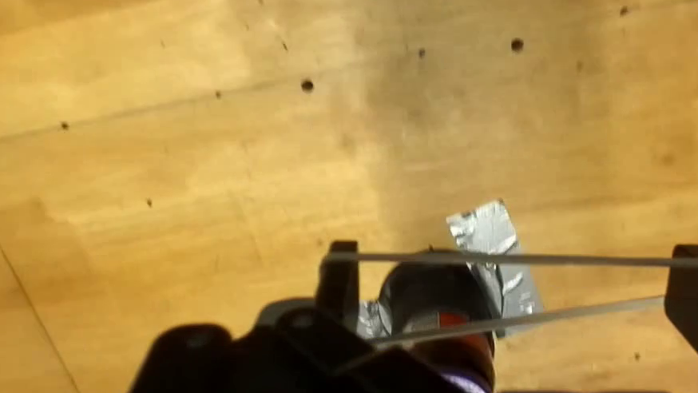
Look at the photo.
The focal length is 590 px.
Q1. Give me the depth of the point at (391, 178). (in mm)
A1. 468

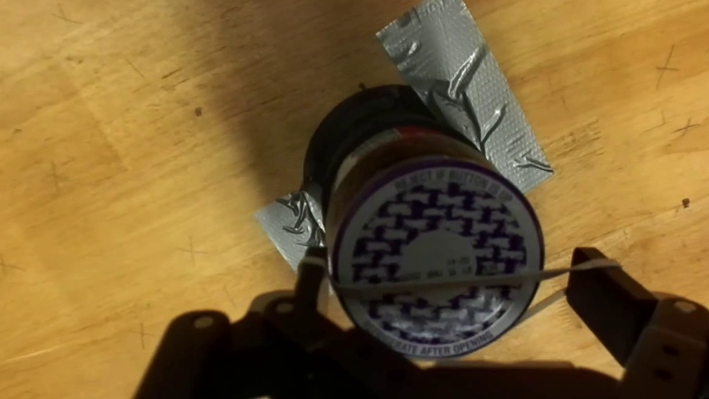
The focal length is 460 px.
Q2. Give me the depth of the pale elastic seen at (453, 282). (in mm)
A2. 148

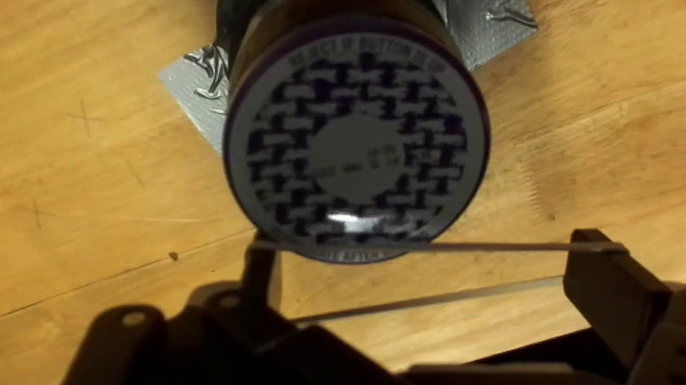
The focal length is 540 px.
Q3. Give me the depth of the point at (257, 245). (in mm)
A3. 143

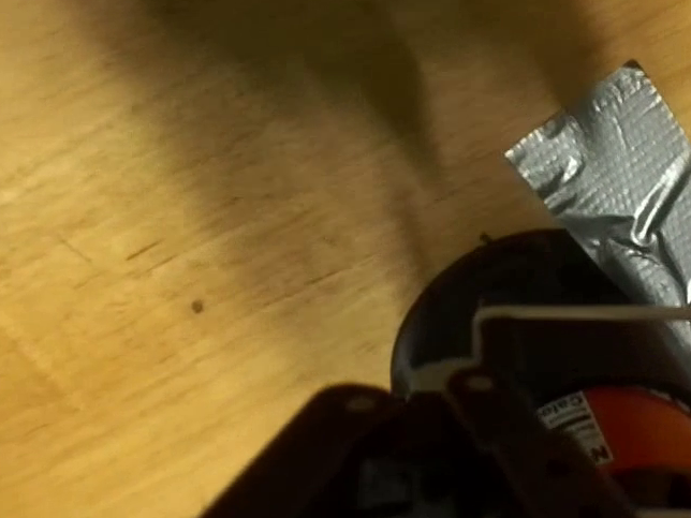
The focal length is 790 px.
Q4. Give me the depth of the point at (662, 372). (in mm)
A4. 198

